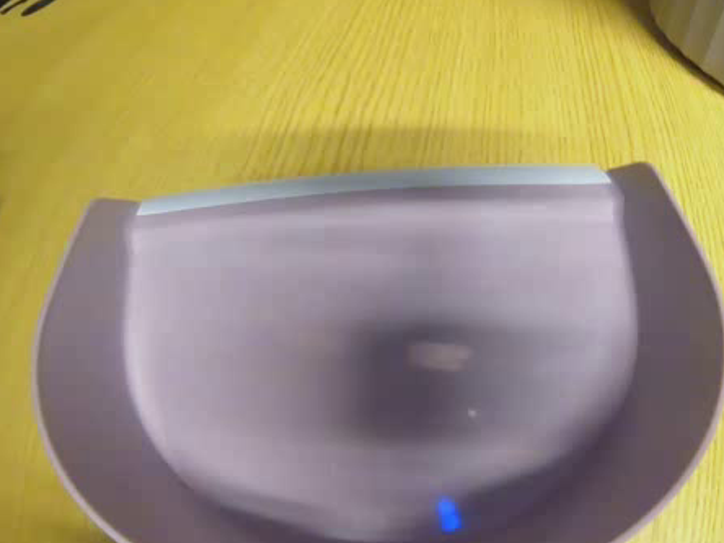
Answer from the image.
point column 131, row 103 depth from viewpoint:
25.0 centimetres
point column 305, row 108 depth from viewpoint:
23.0 centimetres
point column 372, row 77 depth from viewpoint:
23.7 centimetres
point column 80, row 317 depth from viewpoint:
15.9 centimetres
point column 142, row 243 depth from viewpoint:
18.8 centimetres
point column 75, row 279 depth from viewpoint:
16.0 centimetres
